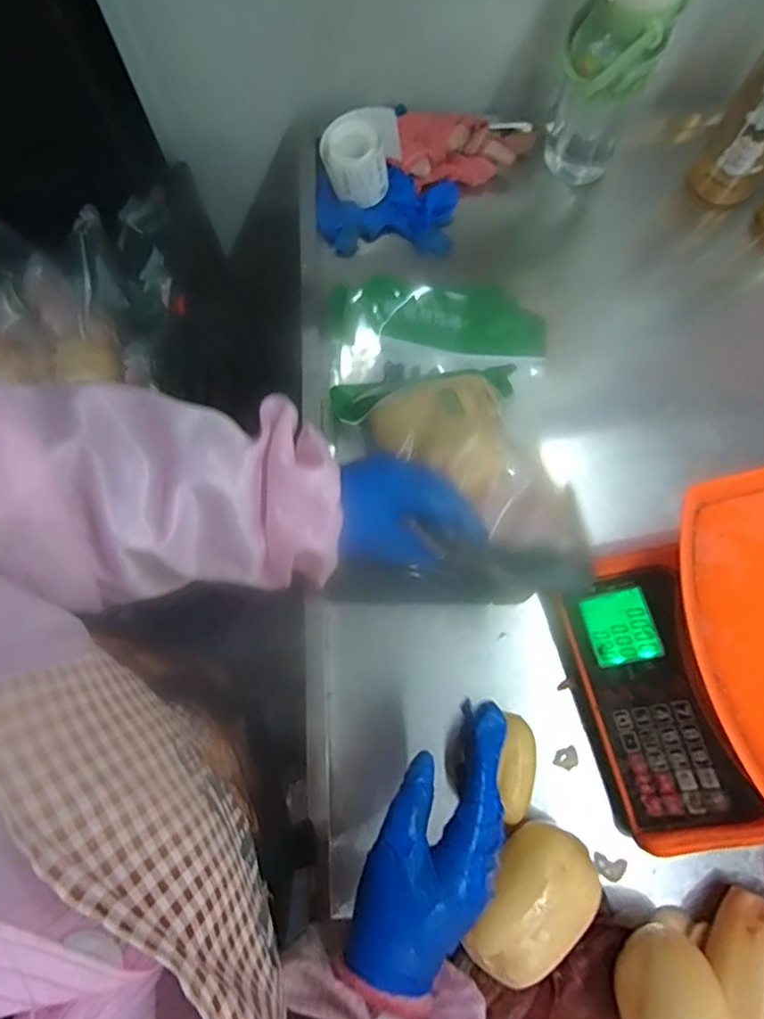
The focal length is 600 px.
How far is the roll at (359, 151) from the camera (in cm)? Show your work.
Opposite edges: (365, 107), (364, 209)
Physical span ≈ 11.3 cm
Apparent span = √((365 - 364)² + (209 - 107)²) = 102 px
Depth = focal length × physical span / apparent span = 600 × 11.3 / 102 = 66.5 cm
